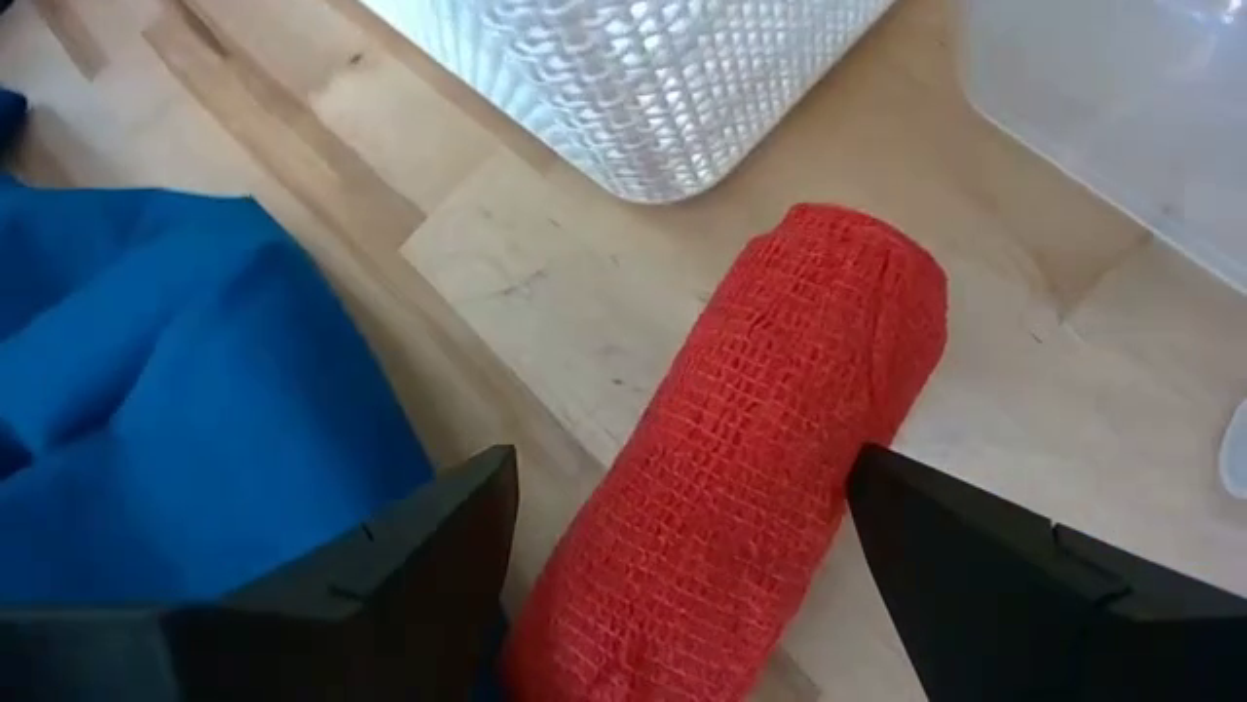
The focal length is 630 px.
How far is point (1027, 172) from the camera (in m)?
0.14
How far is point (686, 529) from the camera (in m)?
0.10
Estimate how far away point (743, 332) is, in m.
0.11
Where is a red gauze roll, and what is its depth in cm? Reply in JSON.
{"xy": [686, 558], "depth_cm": 9.8}
